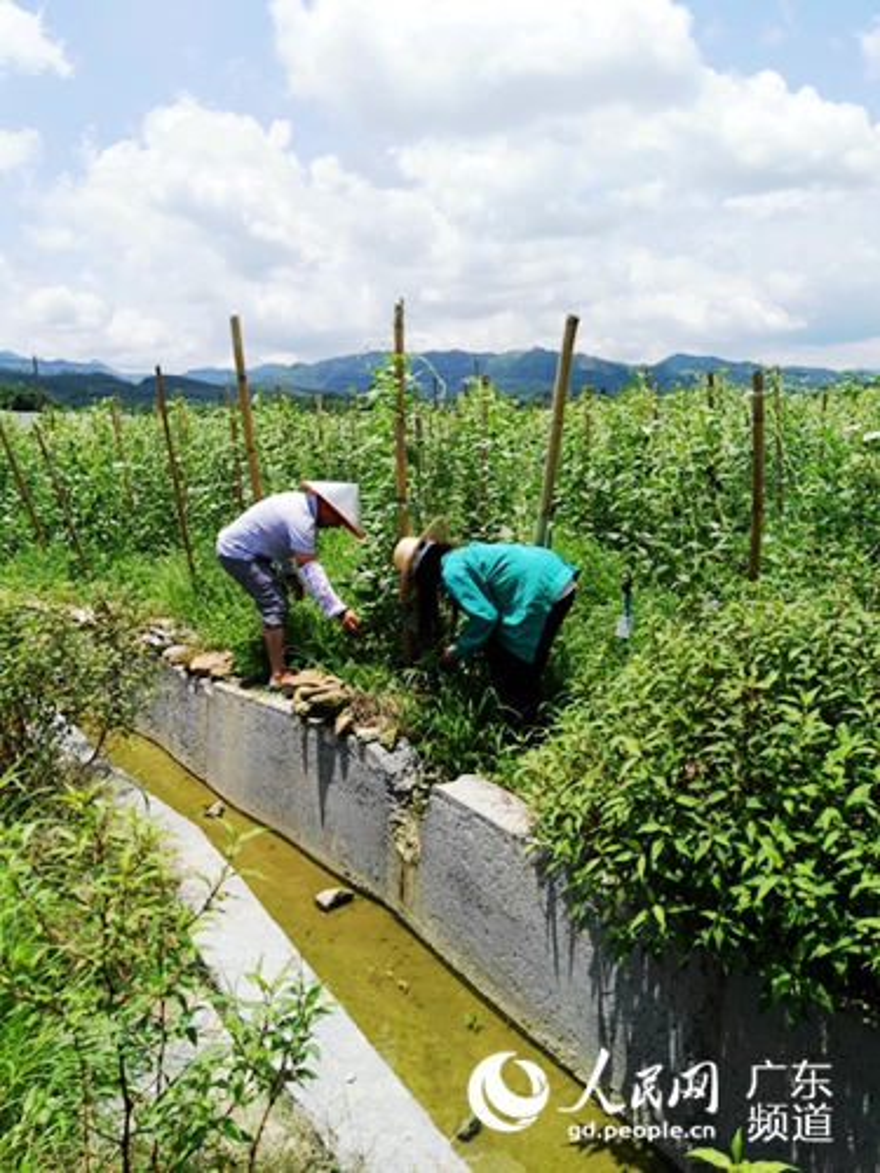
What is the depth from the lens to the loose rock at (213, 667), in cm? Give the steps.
Edge pixels: (188, 664), (232, 666)
Physical span across the line of sight ≈ 29.6 cm
Span in pixels = √((232 − 188)² + (666 − 664)²) = 44 px
Focal length ≈ 860 px
Depth = focal length × physical span ÷ span in pixels = 860 × 29.6 ÷ 44 = 578.5 cm
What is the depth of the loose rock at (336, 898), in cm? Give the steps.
Edge pixels: (315, 907), (352, 890)
Physical span across the line of sight ≈ 20.9 cm
Span in pixels = √((352 − 315)² + (907 − 890)²) = 41 px
Depth = focal length × physical span ÷ span in pixels = 860 × 20.9 ÷ 41 = 438.4 cm
